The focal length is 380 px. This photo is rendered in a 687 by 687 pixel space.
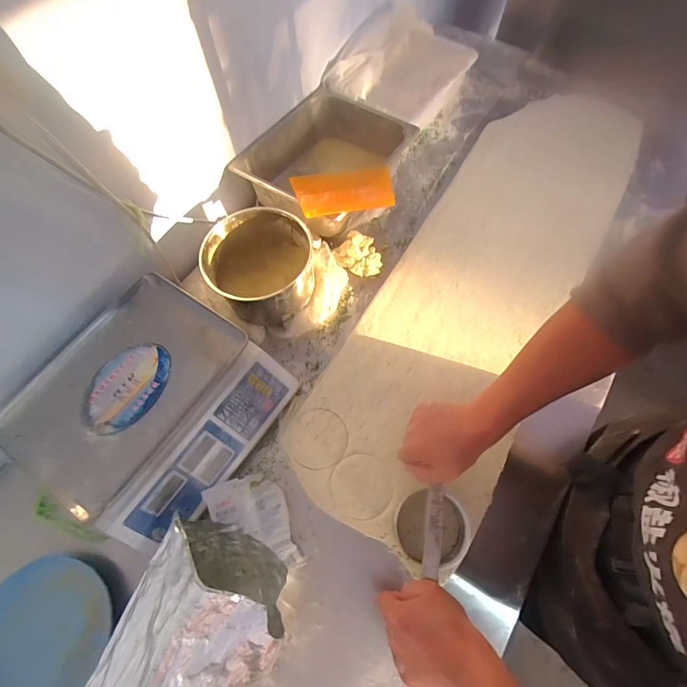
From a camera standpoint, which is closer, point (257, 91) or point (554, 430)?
point (257, 91)

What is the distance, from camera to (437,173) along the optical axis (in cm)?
89.3

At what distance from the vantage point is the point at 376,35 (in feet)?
2.88

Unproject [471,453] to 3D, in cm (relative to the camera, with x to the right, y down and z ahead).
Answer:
(17.1, 14.7, 50.9)

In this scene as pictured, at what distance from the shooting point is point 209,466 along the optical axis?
598mm

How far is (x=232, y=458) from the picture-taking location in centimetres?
61.2

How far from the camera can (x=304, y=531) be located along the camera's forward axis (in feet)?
1.97

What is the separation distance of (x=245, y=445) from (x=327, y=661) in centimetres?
33.3

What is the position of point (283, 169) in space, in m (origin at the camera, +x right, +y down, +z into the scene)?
(-0.143, -0.412, 0.904)

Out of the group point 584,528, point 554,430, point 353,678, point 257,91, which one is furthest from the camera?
point 554,430

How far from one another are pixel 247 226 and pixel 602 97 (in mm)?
1073

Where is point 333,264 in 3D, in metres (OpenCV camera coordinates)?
(-0.021, -0.162, 0.782)

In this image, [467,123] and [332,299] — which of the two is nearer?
[332,299]

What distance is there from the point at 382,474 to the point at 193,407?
12.69 inches

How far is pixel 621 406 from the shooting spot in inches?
27.09

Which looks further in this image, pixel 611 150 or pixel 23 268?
pixel 611 150

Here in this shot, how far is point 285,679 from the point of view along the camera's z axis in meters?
0.54

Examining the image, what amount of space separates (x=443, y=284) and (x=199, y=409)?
19.88 inches

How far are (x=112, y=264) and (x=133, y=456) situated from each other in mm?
328

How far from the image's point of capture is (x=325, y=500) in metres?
0.61

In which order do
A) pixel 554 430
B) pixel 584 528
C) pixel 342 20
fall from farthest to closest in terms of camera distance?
pixel 342 20, pixel 554 430, pixel 584 528

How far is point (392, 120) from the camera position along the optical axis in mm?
840

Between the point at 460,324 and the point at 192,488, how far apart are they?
54.5 cm
